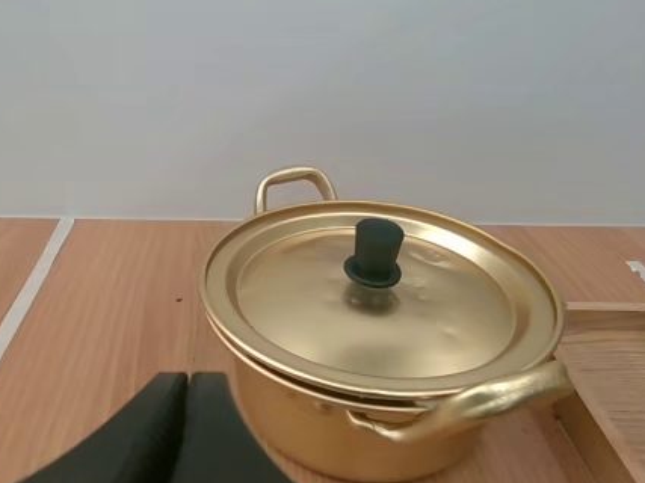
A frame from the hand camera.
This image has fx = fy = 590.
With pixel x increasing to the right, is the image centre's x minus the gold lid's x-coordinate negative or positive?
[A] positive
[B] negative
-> B
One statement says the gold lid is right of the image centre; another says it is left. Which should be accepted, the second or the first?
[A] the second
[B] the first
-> B
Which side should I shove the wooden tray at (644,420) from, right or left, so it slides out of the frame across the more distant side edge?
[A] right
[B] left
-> A
